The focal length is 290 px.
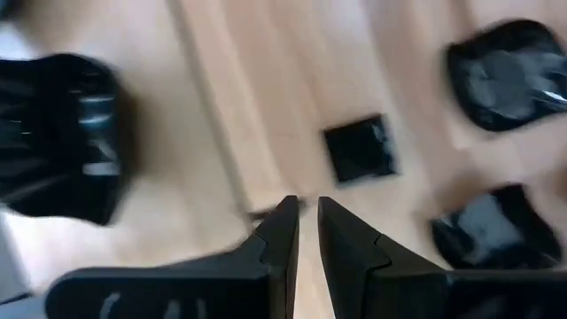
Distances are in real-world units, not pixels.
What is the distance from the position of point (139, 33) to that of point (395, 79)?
8.64 inches

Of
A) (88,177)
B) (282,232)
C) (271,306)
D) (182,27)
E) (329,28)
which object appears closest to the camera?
(271,306)

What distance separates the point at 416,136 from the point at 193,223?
0.220 metres

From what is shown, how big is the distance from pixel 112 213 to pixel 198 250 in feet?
0.173

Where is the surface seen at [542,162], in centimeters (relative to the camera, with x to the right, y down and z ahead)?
(23.3, 0.0, 25.7)

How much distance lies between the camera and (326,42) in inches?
11.15

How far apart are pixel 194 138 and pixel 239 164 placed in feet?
0.511

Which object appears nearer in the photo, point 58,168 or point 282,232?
point 282,232

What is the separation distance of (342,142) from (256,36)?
0.141m

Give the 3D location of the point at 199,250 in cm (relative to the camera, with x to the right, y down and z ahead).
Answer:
(-5.3, 5.4, 17.6)

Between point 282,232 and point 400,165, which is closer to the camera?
point 282,232

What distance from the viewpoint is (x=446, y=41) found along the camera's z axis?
26.0 cm

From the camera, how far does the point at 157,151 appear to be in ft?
0.570

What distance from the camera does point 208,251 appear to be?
17.5 cm

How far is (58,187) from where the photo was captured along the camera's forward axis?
157 millimetres

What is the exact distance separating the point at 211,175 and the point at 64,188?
0.079 metres

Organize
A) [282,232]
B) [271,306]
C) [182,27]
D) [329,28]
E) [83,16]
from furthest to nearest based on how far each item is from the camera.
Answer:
1. [182,27]
2. [329,28]
3. [83,16]
4. [282,232]
5. [271,306]

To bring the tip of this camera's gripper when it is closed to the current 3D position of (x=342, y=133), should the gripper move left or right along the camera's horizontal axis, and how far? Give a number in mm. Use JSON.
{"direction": "right", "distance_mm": 46}

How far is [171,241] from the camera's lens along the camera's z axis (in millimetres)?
180

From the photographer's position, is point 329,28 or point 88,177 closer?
point 88,177

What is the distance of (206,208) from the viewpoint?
0.564 ft

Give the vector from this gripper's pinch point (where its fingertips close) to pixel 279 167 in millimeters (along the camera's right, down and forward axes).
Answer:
(-17, -13, 204)

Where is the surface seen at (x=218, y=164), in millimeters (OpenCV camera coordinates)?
(-39, 1, 167)

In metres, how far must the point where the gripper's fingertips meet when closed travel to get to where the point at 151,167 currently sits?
0.115

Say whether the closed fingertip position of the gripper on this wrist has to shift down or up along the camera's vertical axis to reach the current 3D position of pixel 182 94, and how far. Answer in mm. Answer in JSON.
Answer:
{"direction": "up", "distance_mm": 59}

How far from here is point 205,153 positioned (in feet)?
0.550

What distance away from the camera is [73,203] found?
153 mm
